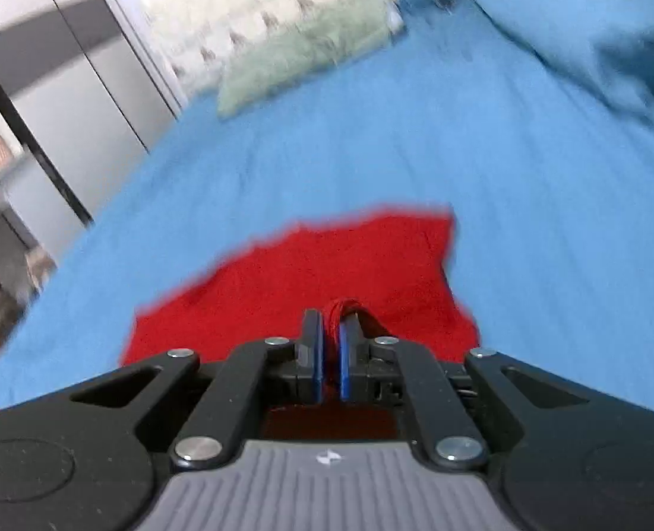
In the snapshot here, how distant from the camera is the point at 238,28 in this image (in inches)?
59.05

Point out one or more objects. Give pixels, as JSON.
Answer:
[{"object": "wardrobe", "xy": [42, 29]}]

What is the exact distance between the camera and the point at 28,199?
1.137 m

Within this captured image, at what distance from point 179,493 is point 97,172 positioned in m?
1.703

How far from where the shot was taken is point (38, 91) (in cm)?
125.8

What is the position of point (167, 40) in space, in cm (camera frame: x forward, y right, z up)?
(156.1, -66.0, 91.5)

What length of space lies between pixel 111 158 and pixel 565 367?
1716mm

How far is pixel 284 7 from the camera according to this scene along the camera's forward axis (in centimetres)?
143.7

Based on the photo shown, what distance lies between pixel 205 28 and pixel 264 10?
0.256 metres

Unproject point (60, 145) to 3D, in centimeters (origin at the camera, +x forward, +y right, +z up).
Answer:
(132.0, -95.0, 41.0)

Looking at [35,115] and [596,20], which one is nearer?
[596,20]

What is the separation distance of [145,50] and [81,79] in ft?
1.060

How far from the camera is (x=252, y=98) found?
4.237 ft

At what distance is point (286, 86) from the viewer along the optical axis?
1270 millimetres

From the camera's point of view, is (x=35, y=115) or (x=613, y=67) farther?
(x=35, y=115)

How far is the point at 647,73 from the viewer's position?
1.243 feet

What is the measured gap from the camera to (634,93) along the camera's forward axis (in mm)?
402
